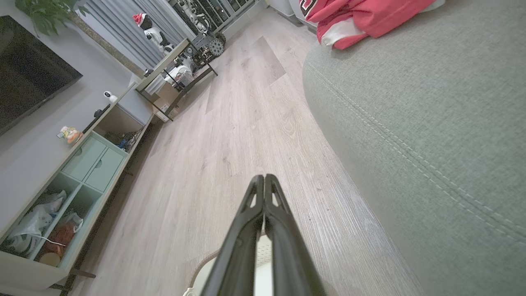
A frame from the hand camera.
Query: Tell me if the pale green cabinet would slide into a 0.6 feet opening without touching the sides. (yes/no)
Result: Yes
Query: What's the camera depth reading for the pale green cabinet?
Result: 4.8 feet
